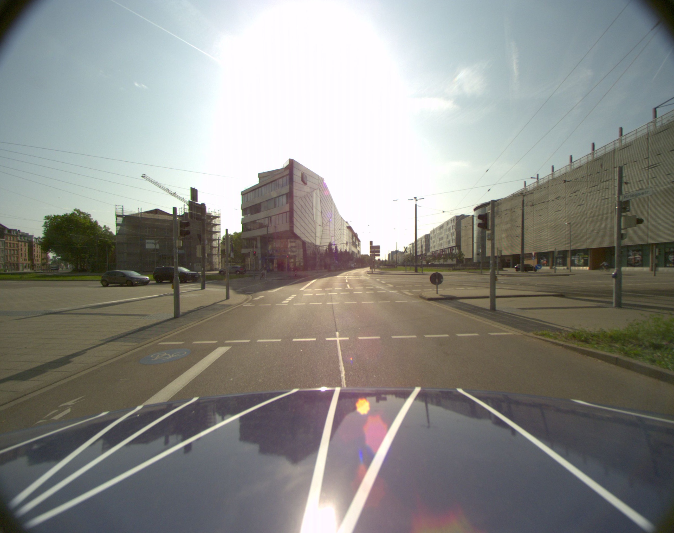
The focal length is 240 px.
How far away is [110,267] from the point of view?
5692 cm

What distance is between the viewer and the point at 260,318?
789 centimetres

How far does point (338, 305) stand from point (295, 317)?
2690 millimetres

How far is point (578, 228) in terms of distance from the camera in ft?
166

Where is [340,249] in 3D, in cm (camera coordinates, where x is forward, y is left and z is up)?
(7425, -79, 601)

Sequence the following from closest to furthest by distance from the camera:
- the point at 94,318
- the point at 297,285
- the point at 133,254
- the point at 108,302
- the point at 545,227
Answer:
the point at 94,318 → the point at 108,302 → the point at 297,285 → the point at 133,254 → the point at 545,227

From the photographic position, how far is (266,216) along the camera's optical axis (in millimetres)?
52136

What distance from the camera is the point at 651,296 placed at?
37.3 feet

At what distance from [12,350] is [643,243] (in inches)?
2569

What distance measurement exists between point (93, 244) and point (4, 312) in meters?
81.4

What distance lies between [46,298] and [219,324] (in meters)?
12.8

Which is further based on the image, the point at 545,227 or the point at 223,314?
the point at 545,227

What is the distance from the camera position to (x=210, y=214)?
62.2 meters

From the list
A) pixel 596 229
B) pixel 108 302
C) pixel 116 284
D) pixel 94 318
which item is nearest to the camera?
pixel 94 318

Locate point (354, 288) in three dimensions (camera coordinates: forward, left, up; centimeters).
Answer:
(1668, -115, -136)

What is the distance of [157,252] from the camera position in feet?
181

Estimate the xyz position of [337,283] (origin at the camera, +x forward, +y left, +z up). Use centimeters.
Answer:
(2043, 4, -123)

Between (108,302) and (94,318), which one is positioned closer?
(94,318)

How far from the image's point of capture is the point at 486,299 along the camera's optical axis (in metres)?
9.89

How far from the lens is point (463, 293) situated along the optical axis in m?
12.3

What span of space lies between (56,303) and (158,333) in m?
9.19

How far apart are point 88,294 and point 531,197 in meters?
92.4

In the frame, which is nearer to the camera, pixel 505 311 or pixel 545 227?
pixel 505 311
